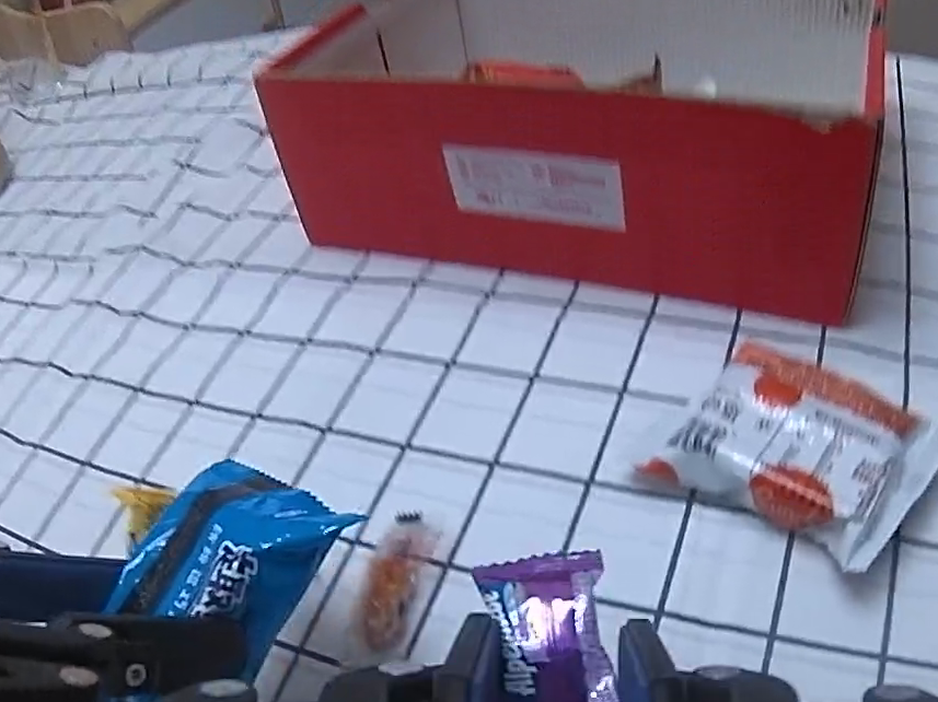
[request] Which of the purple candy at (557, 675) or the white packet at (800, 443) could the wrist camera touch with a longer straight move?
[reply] The white packet
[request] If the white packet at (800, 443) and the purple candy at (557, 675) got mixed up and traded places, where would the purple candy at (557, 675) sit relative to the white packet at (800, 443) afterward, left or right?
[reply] Right
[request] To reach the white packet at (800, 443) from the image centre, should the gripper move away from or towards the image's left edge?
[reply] Away from
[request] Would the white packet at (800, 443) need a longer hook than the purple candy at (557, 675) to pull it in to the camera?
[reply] Yes
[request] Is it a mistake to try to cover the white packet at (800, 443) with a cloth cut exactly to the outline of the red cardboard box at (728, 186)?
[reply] No
